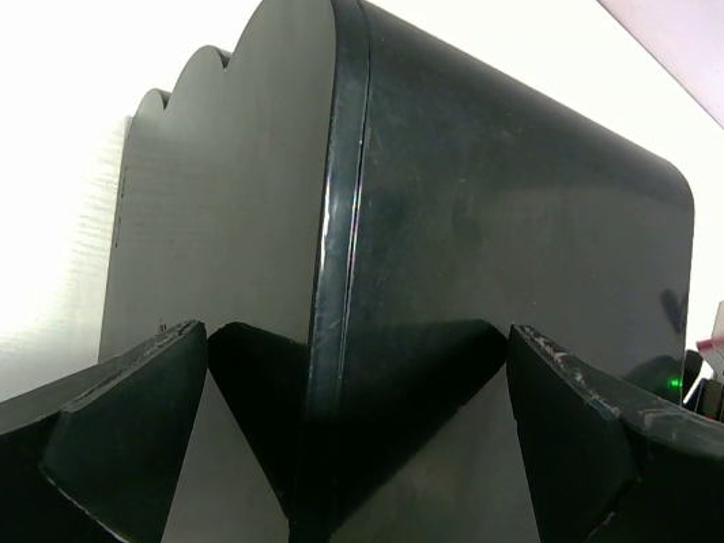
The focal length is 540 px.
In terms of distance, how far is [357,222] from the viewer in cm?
10.8

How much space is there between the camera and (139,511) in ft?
0.357

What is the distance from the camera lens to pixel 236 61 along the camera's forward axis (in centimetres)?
15.4

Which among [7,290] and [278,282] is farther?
[7,290]

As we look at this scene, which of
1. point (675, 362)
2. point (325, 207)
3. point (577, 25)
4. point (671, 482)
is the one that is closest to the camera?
point (671, 482)

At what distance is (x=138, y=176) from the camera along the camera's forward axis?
22.9cm

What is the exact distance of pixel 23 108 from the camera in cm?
23.4

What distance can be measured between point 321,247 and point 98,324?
0.632 ft

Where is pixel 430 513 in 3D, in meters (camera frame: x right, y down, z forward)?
(0.016, 0.058, 0.126)

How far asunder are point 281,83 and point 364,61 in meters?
0.025

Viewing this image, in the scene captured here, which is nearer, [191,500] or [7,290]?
[191,500]

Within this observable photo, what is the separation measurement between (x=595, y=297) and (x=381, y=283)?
3.68 inches

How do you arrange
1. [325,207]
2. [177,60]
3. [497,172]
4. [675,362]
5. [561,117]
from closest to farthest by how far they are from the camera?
[325,207]
[497,172]
[561,117]
[675,362]
[177,60]

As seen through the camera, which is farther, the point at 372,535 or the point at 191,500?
the point at 191,500

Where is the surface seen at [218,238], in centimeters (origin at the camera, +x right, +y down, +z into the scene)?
(-4.0, -0.9, 14.9)

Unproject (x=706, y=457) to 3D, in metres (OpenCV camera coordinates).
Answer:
(0.038, 0.021, 0.057)

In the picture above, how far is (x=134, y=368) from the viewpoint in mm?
107

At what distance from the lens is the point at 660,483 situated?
0.217 feet

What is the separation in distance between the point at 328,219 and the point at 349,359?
2.8 cm

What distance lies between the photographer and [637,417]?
8.1 centimetres

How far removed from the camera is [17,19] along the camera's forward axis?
23.1cm

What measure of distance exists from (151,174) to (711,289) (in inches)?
29.23

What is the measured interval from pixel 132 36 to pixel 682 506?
28.4 centimetres
